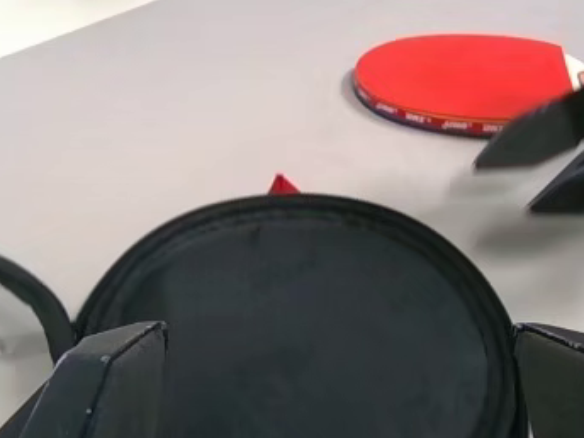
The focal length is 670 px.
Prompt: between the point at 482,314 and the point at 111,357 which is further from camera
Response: the point at 482,314

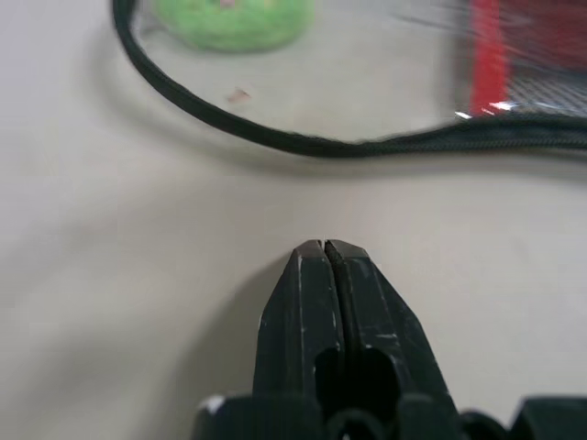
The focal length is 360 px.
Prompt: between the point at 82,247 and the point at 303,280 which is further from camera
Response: the point at 82,247

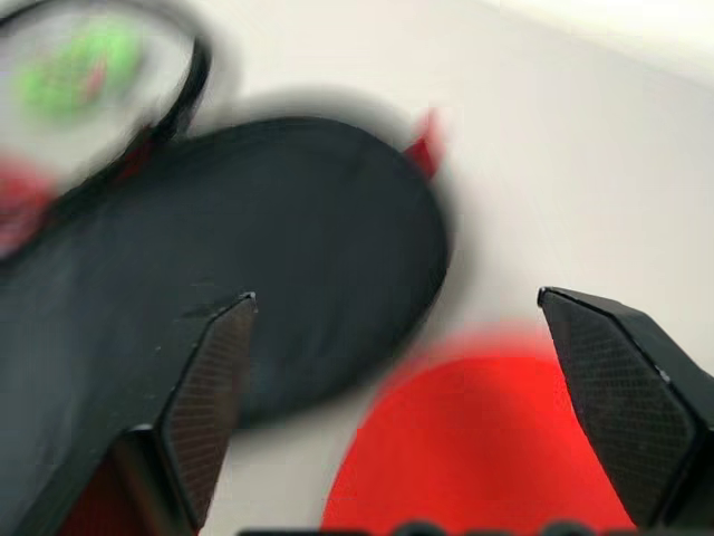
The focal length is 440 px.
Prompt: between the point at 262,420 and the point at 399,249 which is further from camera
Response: the point at 399,249

